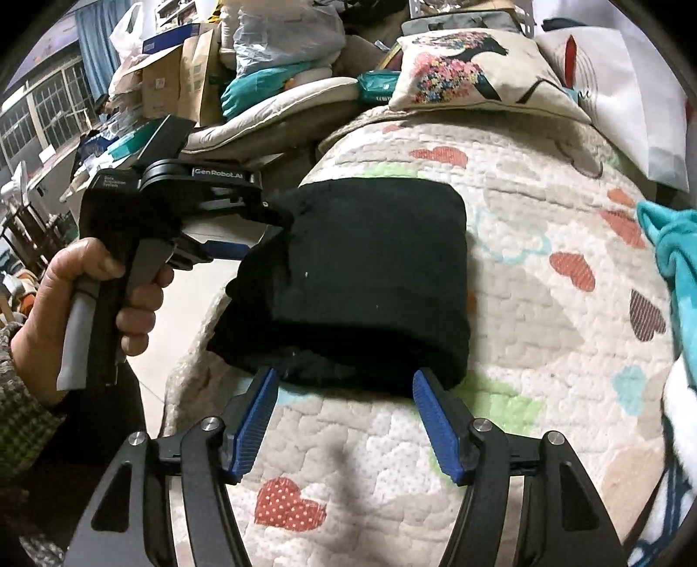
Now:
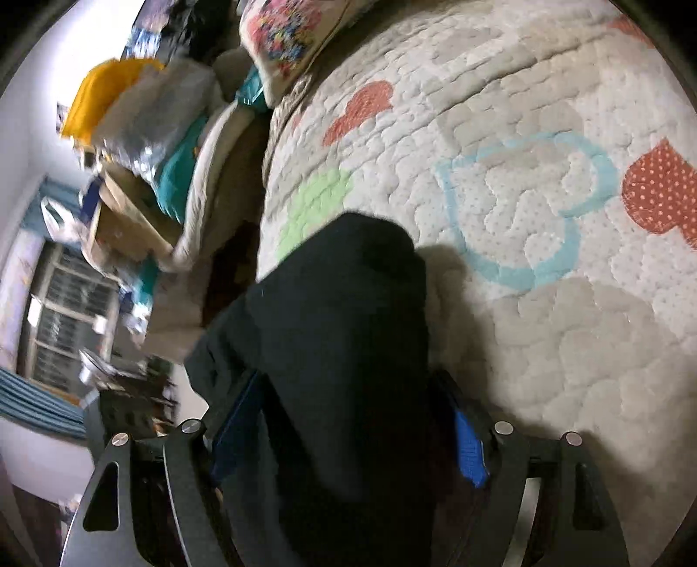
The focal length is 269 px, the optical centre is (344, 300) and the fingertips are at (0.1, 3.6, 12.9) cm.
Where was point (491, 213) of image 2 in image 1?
[493, 233]
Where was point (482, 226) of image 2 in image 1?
[487, 234]
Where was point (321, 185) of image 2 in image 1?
[401, 172]
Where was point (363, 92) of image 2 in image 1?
[448, 149]
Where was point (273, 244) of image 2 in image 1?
[344, 175]
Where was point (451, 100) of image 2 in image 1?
[496, 187]
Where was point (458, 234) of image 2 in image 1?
[476, 231]
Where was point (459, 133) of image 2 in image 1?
[491, 201]
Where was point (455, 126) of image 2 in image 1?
[491, 197]
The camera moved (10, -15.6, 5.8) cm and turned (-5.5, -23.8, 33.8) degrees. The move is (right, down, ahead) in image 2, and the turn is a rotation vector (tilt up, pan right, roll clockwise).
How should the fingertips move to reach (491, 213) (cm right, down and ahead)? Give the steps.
Same point in image 1: (493, 233)
Lens distortion: too large to triangulate
Depth by eye ~ 11.1 cm
Right of the camera ~ 7.1 cm
Down from the camera ~ -4.2 cm
Offset = (right, down, depth) - fingertips = (7.1, -4.2, 11.1) - (0.1, 3.6, 12.9) = (7.0, -7.8, -1.8) cm
Between the fingers? no
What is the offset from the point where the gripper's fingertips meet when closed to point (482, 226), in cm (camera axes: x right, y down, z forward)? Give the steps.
Same point in image 1: (487, 234)
Lens distortion: too large to triangulate
Depth by eye ~ 11.4 cm
Right of the camera ~ 6.7 cm
Down from the camera ~ -3.6 cm
Offset = (right, down, depth) - fingertips = (6.7, -3.6, 11.4) - (0.1, 3.6, 12.9) = (6.6, -7.2, -1.5) cm
Between the fingers? no
